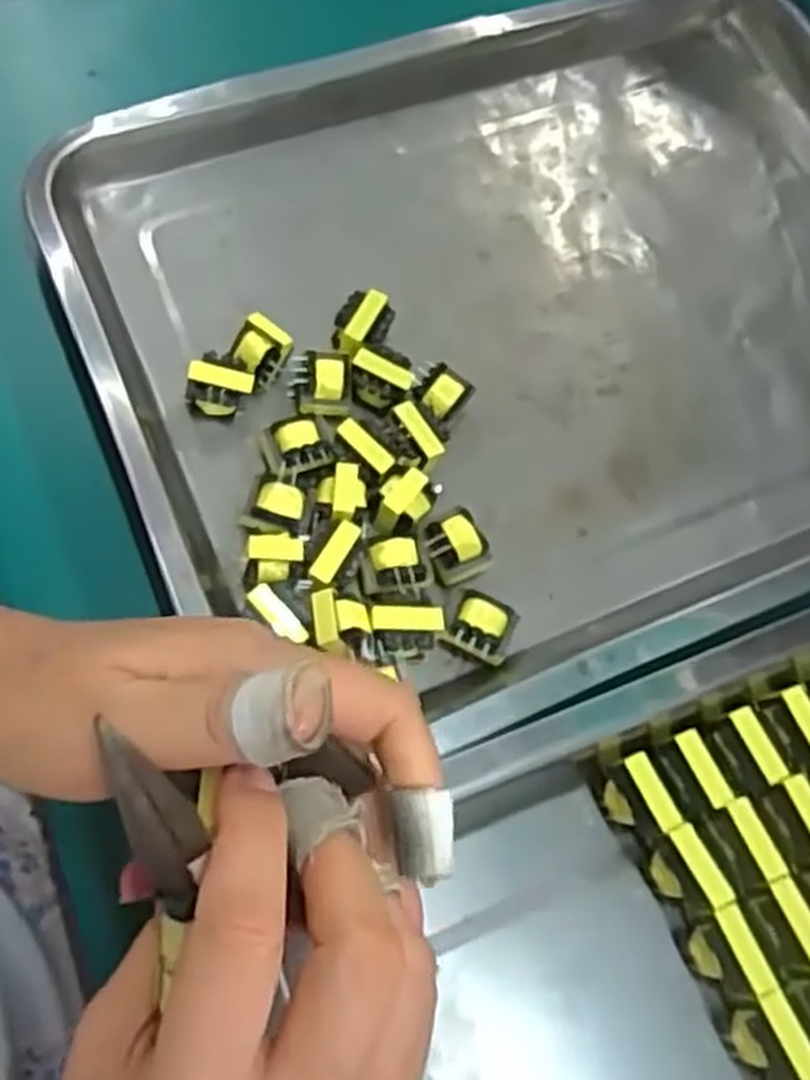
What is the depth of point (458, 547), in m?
0.334
